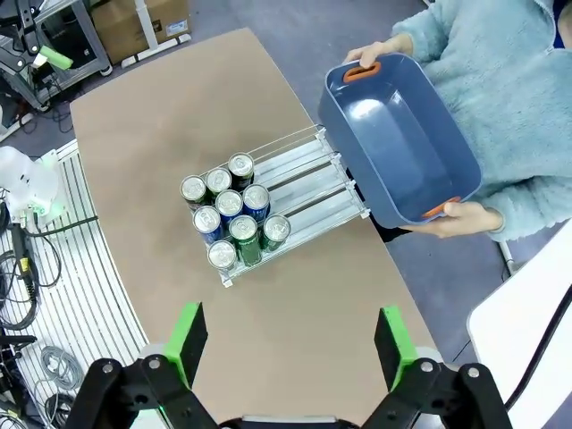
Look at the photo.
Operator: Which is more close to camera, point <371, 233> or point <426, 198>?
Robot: Point <426, 198> is the nearer one.
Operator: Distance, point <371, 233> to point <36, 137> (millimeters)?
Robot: I get 2065 millimetres.
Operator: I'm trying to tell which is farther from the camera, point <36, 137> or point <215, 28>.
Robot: Point <215, 28> is deeper.
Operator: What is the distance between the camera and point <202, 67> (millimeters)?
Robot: 817 millimetres.
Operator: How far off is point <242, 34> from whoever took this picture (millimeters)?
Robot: That's 860 millimetres.
